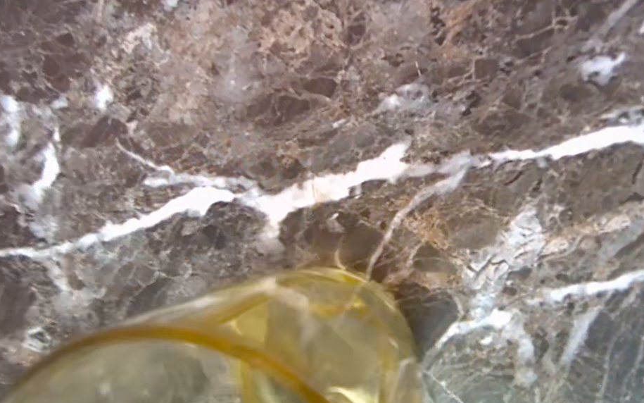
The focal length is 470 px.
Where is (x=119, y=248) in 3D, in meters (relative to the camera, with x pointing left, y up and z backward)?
(0.075, -0.016, -0.201)

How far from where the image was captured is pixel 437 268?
0.157 meters

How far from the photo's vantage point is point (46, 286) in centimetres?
21.5

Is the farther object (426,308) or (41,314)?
(41,314)

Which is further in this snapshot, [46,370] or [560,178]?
[46,370]

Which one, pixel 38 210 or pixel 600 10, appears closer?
pixel 600 10

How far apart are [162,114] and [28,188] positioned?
67 millimetres

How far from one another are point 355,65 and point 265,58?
0.033 m

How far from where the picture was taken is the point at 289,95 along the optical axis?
0.171m

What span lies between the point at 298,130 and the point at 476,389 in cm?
10.3

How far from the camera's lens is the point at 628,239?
0.441 ft

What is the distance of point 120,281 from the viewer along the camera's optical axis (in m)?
0.202

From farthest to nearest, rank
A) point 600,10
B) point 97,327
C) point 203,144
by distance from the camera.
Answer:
point 97,327
point 203,144
point 600,10

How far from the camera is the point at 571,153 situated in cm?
13.8

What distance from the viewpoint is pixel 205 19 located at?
0.593 feet

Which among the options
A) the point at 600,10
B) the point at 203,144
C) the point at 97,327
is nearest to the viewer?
the point at 600,10

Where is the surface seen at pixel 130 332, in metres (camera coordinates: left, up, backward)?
(0.070, -0.046, -0.200)

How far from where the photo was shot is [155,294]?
19.7 cm

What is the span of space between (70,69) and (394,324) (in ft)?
0.509

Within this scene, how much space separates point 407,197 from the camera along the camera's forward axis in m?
0.159

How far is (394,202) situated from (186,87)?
8.8 centimetres

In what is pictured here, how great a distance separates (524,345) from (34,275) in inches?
7.59

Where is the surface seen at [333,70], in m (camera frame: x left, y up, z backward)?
(-0.005, 0.042, -0.165)
